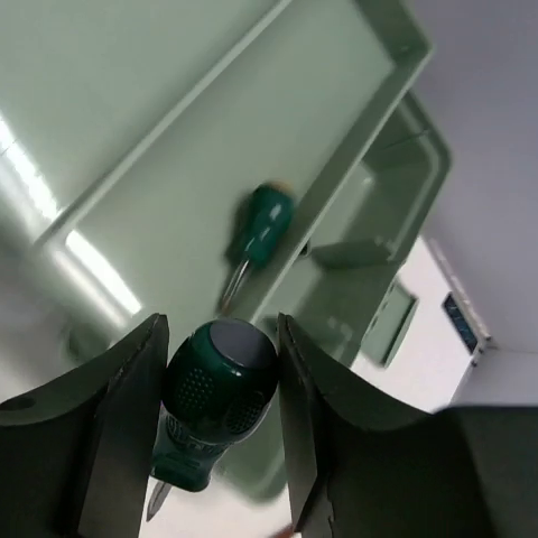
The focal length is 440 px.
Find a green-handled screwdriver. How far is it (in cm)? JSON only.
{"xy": [221, 376], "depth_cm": 11.9}
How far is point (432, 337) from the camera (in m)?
0.64
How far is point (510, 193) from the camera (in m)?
0.54
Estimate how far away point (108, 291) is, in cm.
25.9
